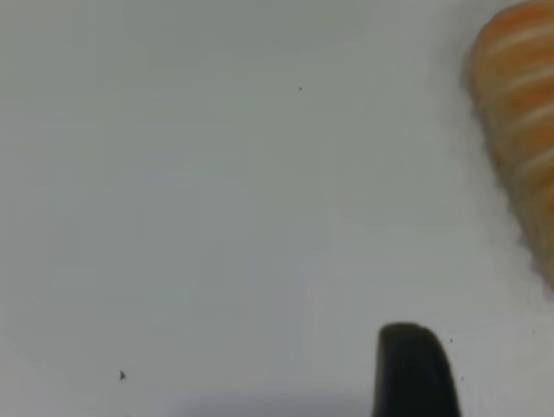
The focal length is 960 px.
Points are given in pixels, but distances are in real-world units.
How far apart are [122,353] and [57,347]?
32mm

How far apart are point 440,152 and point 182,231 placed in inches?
5.24

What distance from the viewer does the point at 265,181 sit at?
0.475m

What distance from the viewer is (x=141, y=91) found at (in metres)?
0.489

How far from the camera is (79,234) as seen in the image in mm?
472

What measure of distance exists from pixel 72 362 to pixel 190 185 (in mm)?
102

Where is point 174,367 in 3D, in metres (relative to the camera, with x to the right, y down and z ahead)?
(-0.048, 0.075, 0.454)

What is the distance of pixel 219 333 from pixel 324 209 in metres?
0.079

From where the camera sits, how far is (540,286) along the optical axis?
456mm

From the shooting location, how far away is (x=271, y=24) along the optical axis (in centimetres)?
49.5

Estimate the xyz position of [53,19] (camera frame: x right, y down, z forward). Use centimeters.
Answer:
(-11.7, -10.0, 50.1)

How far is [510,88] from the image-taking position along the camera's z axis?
44.3 centimetres

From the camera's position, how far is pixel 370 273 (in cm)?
46.1

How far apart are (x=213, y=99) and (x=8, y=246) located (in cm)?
12.5

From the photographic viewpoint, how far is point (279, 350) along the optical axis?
1.488 ft

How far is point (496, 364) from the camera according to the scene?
1.467ft

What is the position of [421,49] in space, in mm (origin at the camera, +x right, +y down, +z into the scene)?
(74, -81, 488)
